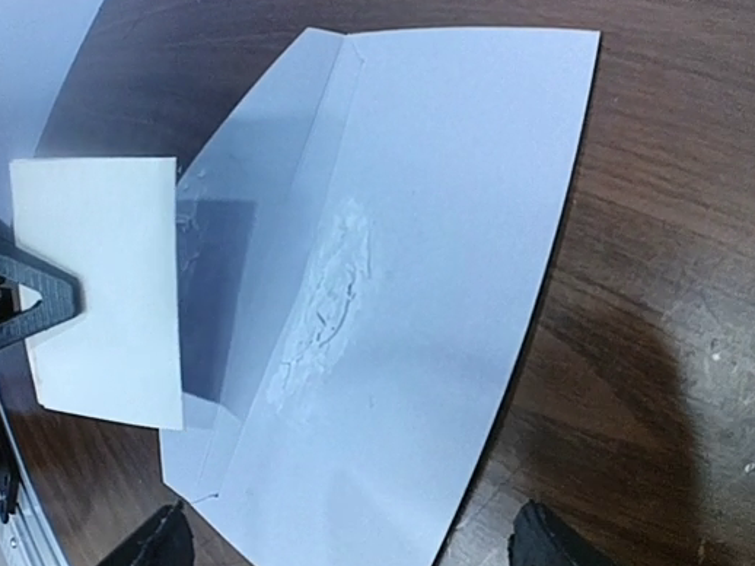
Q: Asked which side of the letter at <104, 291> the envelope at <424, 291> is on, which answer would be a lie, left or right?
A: left
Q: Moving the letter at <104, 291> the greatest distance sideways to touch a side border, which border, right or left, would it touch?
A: right
